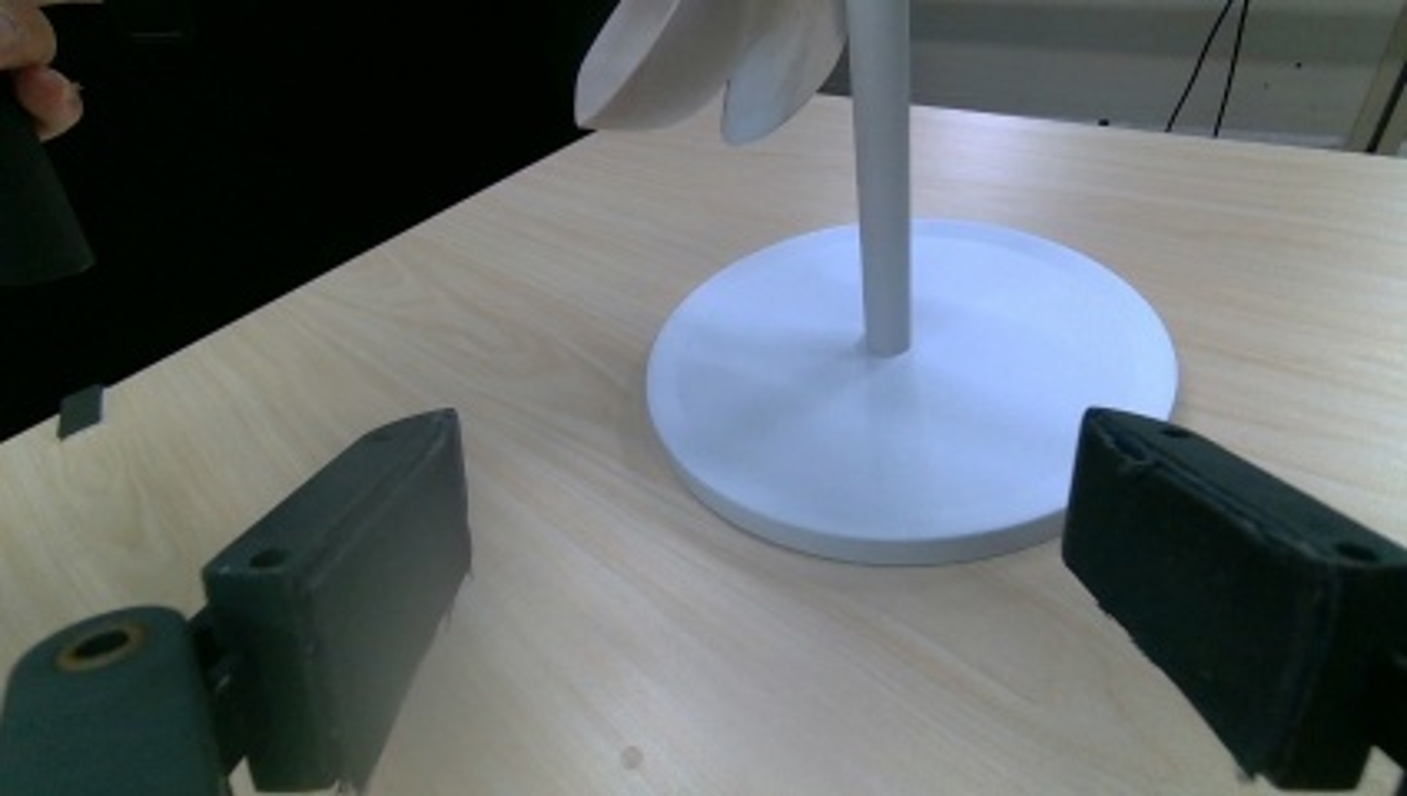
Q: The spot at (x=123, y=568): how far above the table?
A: Relative to the table, the height of the spot at (x=123, y=568) is 0 centimetres.
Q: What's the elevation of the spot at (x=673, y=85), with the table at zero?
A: Relative to the table, the height of the spot at (x=673, y=85) is 14 centimetres.
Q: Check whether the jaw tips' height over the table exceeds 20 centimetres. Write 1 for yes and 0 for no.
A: 0
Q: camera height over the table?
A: The lens's height over the table is 20 centimetres.
